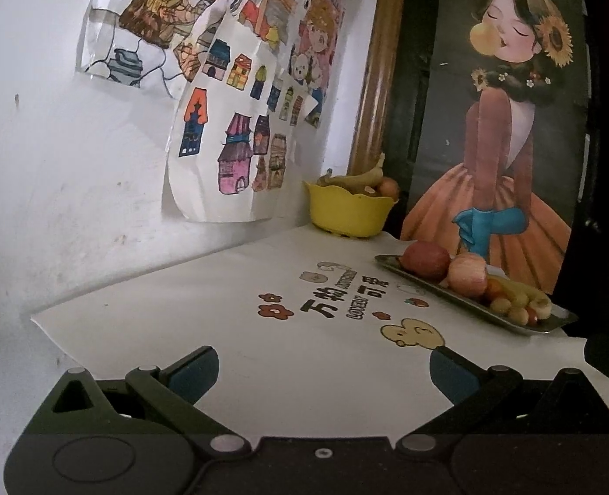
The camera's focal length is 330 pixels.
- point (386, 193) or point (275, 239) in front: point (275, 239)
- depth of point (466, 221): 97.6 centimetres
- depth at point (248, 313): 26.9 centimetres
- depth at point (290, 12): 45.3 centimetres
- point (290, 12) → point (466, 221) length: 82.3 centimetres
